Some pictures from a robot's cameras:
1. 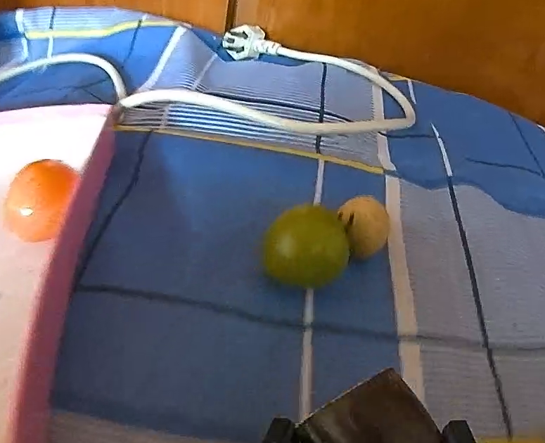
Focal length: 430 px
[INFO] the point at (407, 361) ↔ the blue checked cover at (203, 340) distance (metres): 0.076
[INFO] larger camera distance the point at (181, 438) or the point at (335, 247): point at (335, 247)
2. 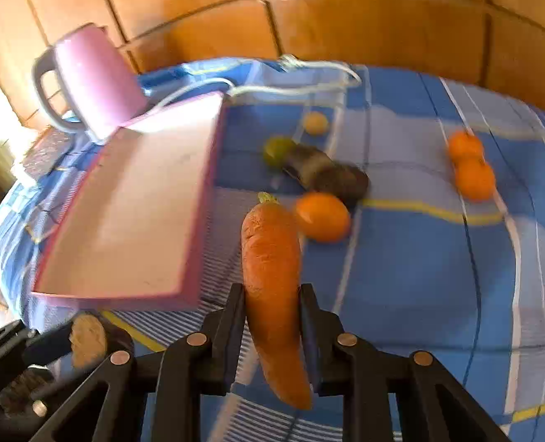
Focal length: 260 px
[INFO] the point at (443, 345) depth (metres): 0.108
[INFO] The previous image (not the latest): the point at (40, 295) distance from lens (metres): 0.122
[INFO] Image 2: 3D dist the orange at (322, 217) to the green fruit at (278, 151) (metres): 0.087
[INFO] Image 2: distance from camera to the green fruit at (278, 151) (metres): 0.221
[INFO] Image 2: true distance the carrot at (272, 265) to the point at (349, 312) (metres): 0.068
